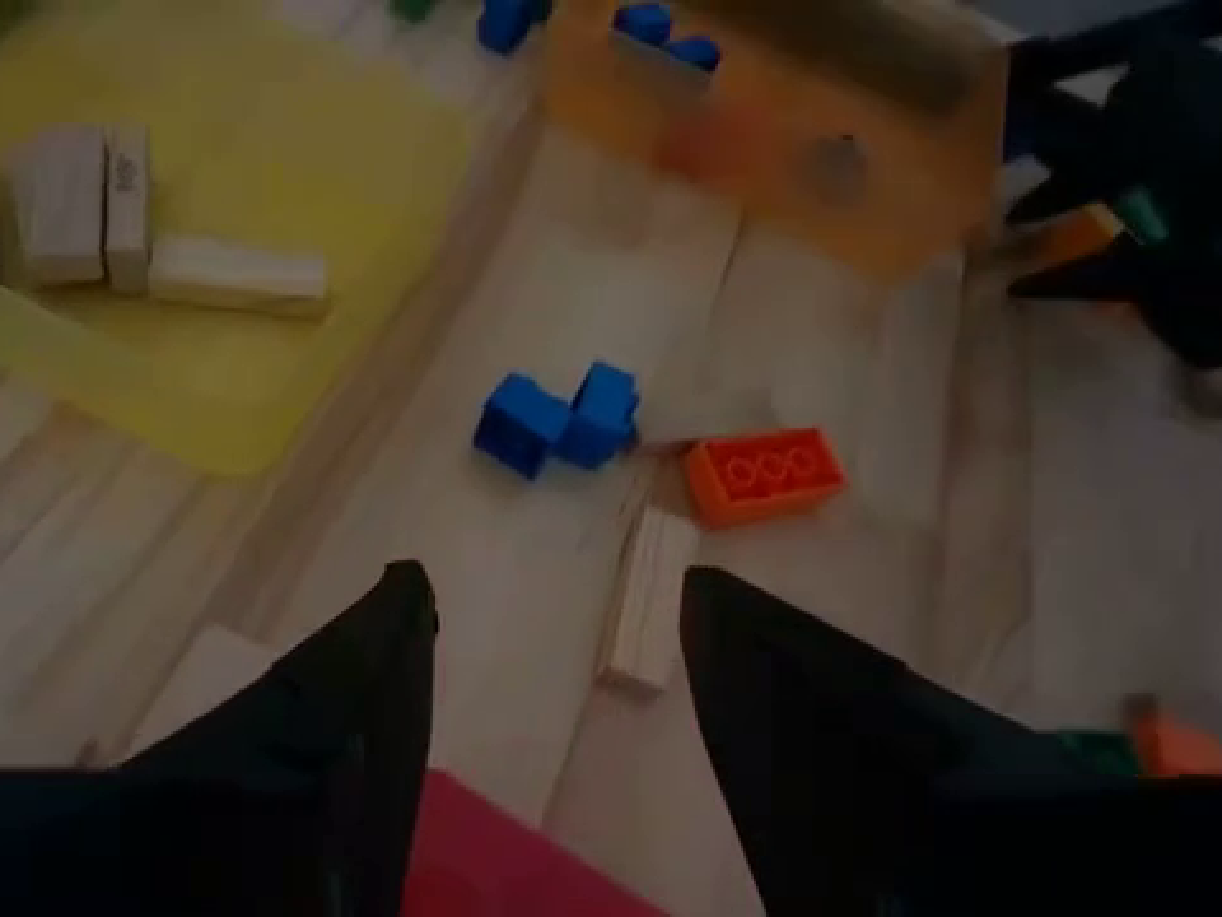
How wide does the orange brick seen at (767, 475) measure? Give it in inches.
approx. 1.4 inches

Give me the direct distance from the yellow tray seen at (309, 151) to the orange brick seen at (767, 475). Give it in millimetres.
approx. 266 millimetres

